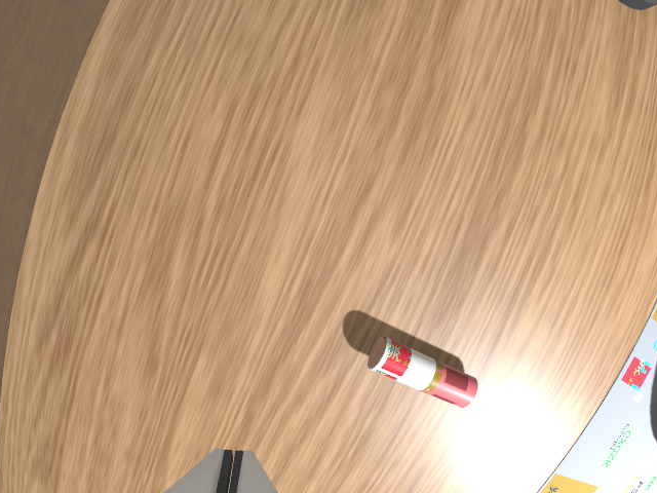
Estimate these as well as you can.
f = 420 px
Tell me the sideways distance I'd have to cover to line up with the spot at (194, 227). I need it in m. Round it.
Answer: left by 0.04 meters
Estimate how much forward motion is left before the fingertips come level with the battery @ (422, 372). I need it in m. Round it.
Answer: approx. 0.12 meters
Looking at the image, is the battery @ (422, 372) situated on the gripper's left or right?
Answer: right
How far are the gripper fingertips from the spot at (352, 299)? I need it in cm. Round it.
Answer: approx. 15 centimeters
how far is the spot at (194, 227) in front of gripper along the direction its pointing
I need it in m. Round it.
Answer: approx. 0.14 meters
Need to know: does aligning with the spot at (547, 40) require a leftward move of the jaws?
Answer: no
